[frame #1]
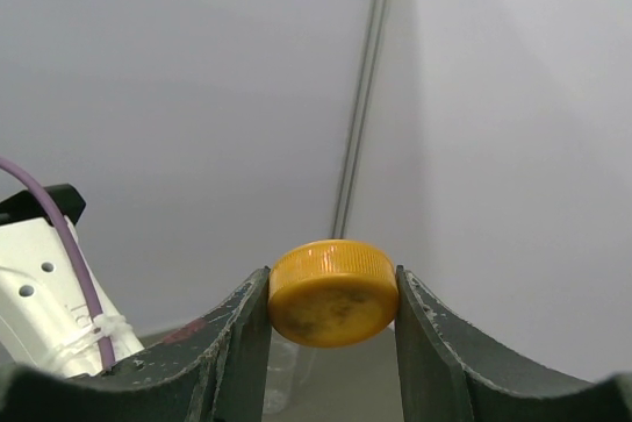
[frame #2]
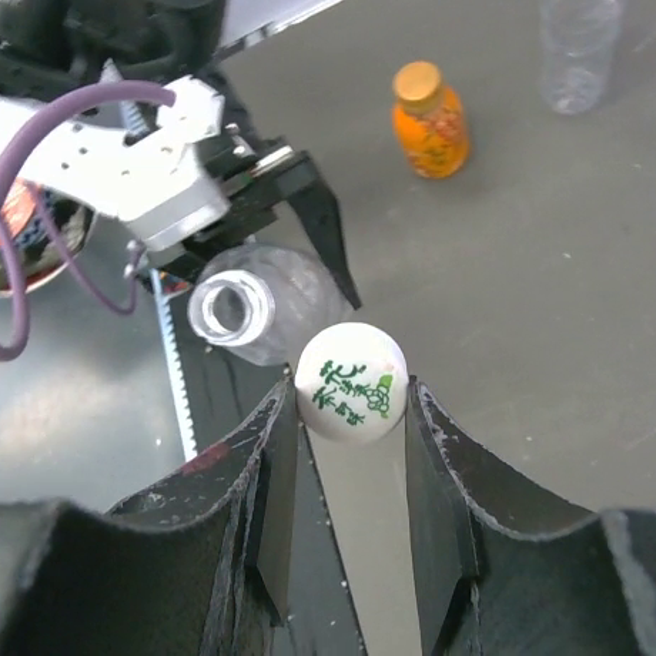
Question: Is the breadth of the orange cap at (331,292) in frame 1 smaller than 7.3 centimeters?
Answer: Yes.

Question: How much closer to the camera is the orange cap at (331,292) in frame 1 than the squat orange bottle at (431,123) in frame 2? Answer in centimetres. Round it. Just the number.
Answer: 36

